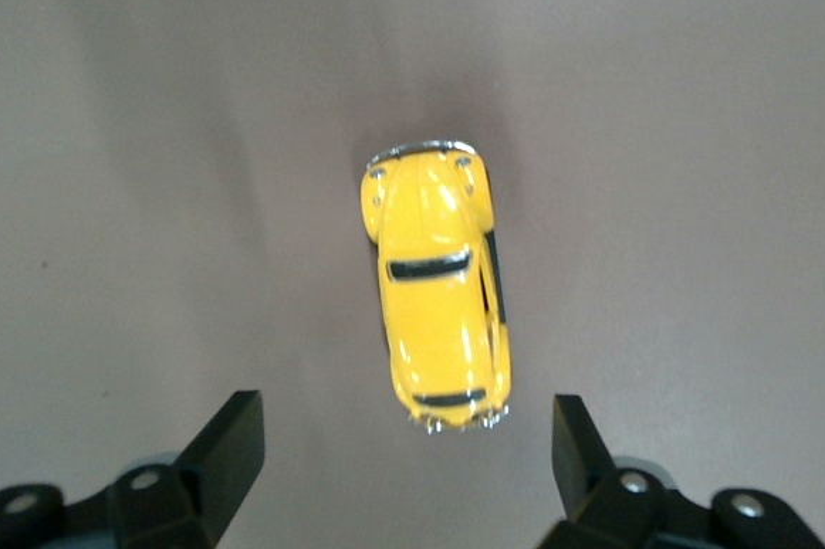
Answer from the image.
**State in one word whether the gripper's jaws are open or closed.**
Open

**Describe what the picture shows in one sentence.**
A yellow toy car sits on a plain grey surface, seen from above, with the two black jaws of a gripper at the bottom of the view.

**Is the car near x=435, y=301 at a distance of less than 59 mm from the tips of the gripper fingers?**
Yep.

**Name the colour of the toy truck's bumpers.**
It's a toy car, not a truck; its bumpers are silver.

